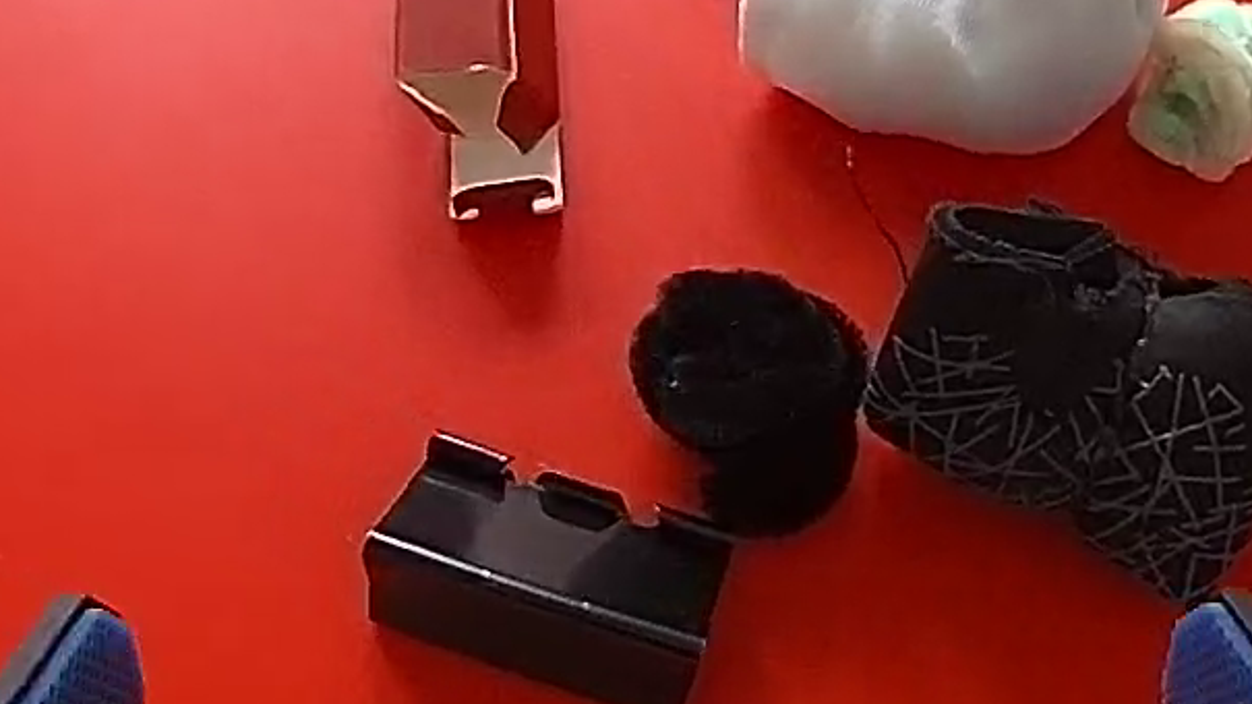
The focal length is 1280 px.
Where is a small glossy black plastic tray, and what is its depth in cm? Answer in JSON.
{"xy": [543, 574], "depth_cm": 13.8}
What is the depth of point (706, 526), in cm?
15.1
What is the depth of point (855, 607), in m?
0.15
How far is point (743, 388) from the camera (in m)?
0.15
